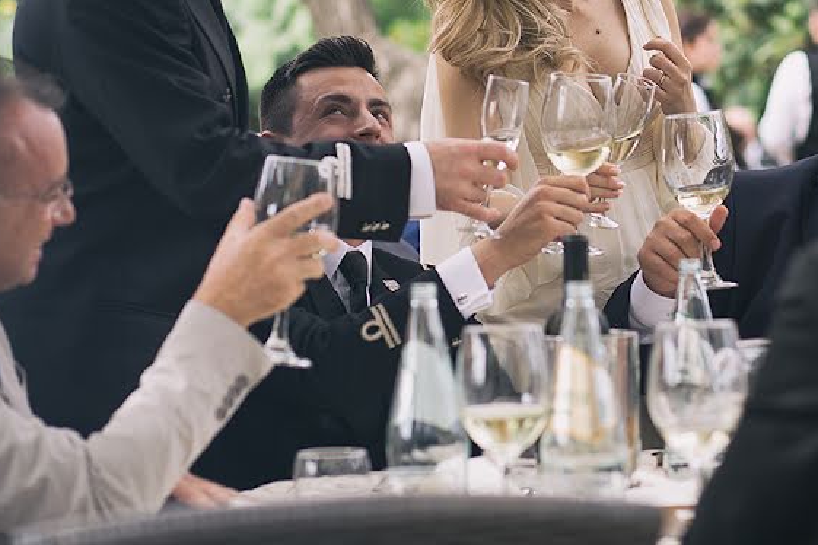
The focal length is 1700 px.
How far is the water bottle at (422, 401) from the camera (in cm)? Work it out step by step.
Edge pixels: (427, 283), (427, 492)
True size ≈ 29.5 cm
Size in the image = 492 - 283 = 209 px
Distance = focal length · true size / size in the image = 1700 · 29.5 / 209 = 240.0 cm
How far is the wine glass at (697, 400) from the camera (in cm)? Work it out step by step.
Edge pixels: (701, 320), (701, 481)
True size ≈ 23.1 cm
Size in the image = 481 - 320 = 161 px
Distance = focal length · true size / size in the image = 1700 · 23.1 / 161 = 243.9 cm
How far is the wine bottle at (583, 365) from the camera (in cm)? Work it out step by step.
Edge pixels: (585, 237), (583, 495)
True size ≈ 37.0 cm
Size in the image = √((585 - 583)² + (495 - 237)²) = 258 px
Distance = focal length · true size / size in the image = 1700 · 37.0 / 258 = 243.8 cm
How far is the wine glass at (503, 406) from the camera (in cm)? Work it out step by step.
Edge pixels: (497, 324), (507, 489)
True size ≈ 23.3 cm
Size in the image = √((507 - 497)² + (489 - 324)²) = 165 px
Distance = focal length · true size / size in the image = 1700 · 23.3 / 165 = 240.1 cm
